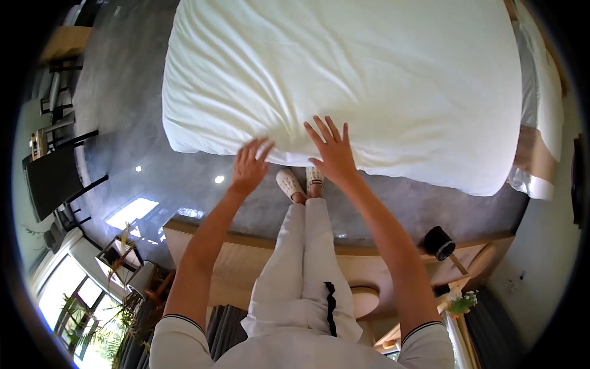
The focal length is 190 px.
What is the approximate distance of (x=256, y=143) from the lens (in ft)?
1.664

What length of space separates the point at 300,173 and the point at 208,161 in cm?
63.3

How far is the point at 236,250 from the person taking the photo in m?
1.291

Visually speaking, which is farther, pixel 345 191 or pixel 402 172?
pixel 402 172

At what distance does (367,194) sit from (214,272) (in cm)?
156.9

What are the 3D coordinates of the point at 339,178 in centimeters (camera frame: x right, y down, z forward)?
(9.5, -0.7, 44.8)

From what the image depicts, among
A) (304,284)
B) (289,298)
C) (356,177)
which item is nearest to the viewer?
(356,177)

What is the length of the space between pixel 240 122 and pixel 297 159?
22.2cm

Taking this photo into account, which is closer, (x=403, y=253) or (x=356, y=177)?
(x=403, y=253)

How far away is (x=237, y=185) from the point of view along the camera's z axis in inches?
19.03

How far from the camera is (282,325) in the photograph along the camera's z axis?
0.438m

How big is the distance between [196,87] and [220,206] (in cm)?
40.6

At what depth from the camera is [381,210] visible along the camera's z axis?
0.393 meters

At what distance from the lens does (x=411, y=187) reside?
1.240 m

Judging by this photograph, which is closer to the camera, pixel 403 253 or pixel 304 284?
pixel 403 253

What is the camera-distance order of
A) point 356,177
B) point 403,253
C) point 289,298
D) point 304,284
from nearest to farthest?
point 403,253 → point 356,177 → point 289,298 → point 304,284

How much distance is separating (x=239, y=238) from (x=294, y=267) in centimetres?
82.5

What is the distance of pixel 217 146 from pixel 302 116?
0.310 m

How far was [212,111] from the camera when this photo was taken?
0.511 meters

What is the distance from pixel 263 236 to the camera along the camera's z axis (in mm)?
1400

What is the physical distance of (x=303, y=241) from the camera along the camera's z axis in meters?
0.854

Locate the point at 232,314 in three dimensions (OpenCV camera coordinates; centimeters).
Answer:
(-68.0, 134.9, 147.1)

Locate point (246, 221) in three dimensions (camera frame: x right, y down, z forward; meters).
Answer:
(-0.383, 0.291, 1.306)
